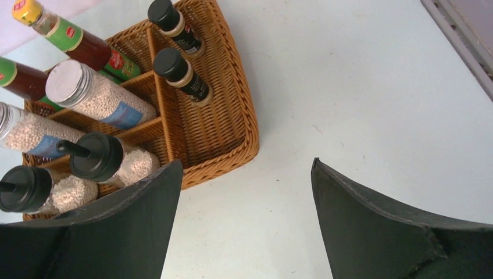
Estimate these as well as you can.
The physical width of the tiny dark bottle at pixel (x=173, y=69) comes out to 4 cm.
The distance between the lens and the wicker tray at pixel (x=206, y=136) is 40 cm.
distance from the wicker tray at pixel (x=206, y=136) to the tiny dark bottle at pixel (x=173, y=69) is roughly 12 cm
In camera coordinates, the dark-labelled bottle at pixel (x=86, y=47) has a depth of 35 cm.
